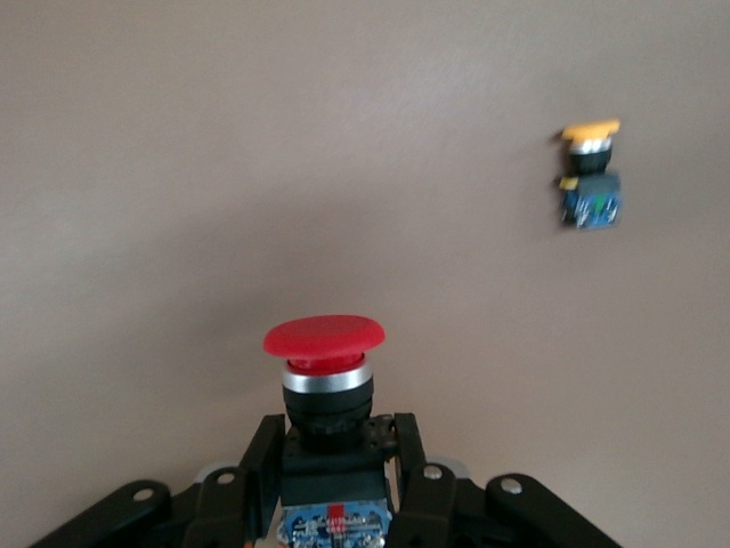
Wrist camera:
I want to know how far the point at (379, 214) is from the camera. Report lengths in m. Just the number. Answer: 0.356
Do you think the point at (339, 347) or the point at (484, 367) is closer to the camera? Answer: point at (339, 347)
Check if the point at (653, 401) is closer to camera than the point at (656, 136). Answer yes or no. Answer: No.
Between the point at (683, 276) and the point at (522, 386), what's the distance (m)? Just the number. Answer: 0.167
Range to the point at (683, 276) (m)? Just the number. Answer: 0.378
